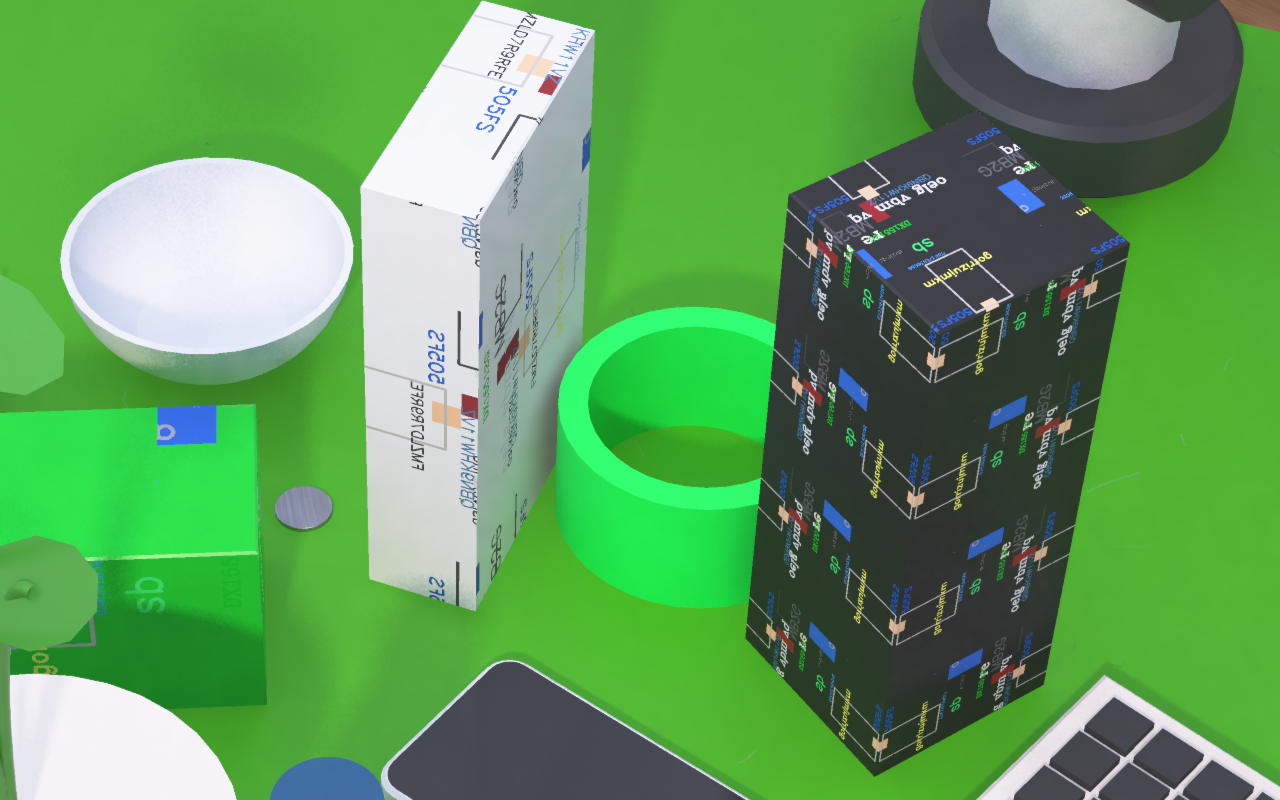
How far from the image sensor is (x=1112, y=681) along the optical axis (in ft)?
3.564

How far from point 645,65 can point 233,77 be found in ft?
0.529

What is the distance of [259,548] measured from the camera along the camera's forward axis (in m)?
1.051

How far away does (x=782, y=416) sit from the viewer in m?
1.028

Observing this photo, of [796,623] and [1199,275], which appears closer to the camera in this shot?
[796,623]

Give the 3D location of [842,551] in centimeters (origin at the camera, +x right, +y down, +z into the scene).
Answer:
(6.2, 4.6, 103.0)

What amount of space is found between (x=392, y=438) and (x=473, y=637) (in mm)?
79

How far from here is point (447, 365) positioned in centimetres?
103.8

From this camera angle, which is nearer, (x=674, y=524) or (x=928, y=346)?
(x=928, y=346)

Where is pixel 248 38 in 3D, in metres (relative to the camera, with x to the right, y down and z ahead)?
(-0.154, -0.142, 1.322)

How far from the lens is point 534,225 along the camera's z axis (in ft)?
3.447

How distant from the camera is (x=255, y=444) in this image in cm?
106.3

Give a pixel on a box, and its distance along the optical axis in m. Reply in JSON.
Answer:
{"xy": [474, 299], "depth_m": 1.014}

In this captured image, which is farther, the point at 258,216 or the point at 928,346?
the point at 258,216

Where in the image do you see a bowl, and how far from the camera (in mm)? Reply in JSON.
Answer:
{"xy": [207, 268], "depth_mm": 1219}

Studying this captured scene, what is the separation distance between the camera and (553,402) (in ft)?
3.730

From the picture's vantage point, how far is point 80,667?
1.060 m

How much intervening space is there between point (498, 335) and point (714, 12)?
338 mm

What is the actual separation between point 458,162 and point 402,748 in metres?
0.191
